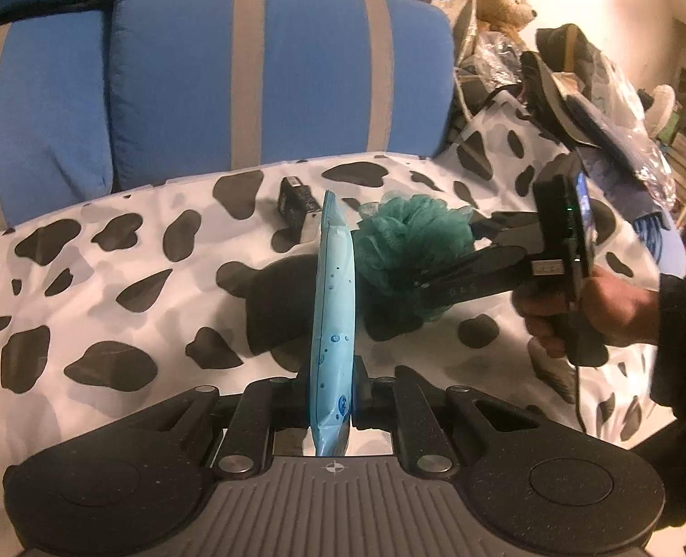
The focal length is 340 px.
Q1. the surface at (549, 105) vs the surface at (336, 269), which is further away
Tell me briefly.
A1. Farther: the surface at (549, 105)

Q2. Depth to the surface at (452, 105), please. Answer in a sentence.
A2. It's roughly 57.1cm from the lens.

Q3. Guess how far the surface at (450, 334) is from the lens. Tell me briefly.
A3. Approximately 32.4cm.

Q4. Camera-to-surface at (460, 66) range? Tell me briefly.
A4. About 59.2cm.

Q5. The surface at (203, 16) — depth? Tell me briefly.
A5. 31.6cm.

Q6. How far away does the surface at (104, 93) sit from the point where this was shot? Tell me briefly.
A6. 31.5cm from the camera.

